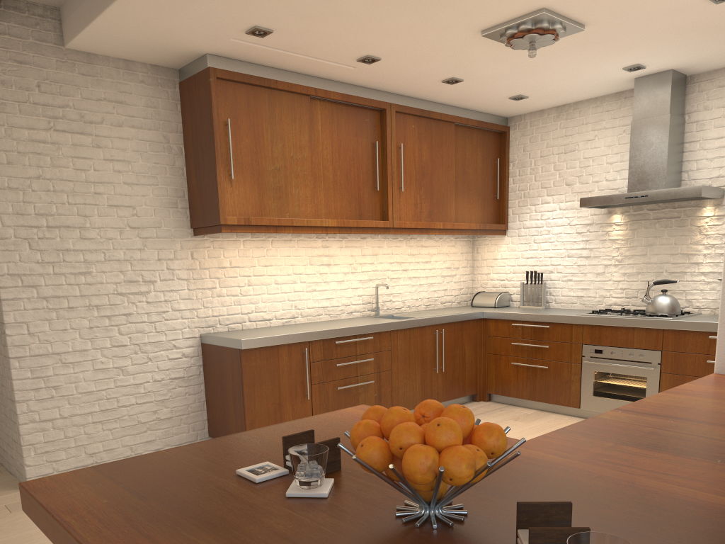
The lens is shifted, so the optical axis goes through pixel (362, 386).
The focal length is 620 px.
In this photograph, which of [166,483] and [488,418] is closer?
[166,483]

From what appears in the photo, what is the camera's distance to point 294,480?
1.43 metres

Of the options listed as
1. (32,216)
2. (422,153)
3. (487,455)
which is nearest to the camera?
(487,455)

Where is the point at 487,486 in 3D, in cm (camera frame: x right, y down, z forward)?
(28, 22, 139)

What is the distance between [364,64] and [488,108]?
1.85m

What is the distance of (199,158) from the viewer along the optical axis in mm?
4370

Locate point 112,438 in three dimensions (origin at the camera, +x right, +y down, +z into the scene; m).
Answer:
(-1.80, 0.37, 4.44)

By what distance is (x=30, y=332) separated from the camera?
400 centimetres

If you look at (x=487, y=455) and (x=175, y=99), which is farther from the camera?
(x=175, y=99)

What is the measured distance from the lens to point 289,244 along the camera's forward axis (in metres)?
5.23

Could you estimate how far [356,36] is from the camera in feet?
12.7

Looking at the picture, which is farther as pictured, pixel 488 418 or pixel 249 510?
pixel 488 418

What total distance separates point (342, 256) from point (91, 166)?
223cm

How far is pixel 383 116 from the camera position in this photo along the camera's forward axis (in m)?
5.18

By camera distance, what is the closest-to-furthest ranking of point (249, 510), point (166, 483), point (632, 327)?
point (249, 510) < point (166, 483) < point (632, 327)

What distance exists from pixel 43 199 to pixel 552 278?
4.50 metres

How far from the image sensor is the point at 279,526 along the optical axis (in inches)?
47.6

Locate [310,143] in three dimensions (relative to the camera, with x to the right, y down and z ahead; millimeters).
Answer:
(-399, -1866, 4728)

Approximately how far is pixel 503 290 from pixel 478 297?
28 centimetres

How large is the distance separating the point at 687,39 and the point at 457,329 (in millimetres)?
2801

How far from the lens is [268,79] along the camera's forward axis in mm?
4390

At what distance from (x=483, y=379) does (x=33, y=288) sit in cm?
406

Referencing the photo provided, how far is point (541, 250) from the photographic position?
20.3 feet
